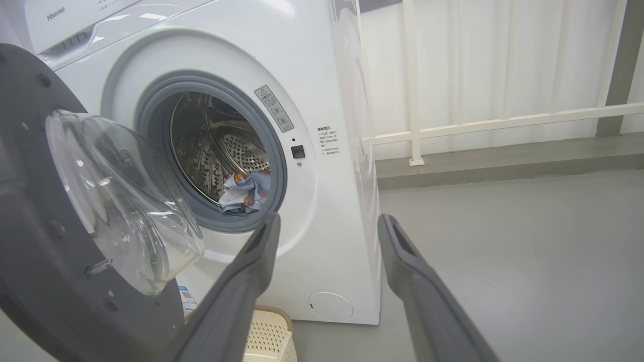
(1) Tell me the distance from the viewpoint to the spot at column 501, row 105. Answer in cm. No need to be exact.
Solution: 99
(2) Please report the distance between the lens and the spot at column 187, row 162. Answer in cm. No need to be exact.
Solution: 61
(3) Estimate depth: the spot at column 523, row 241. Answer in cm. No need to be exact.
Solution: 67
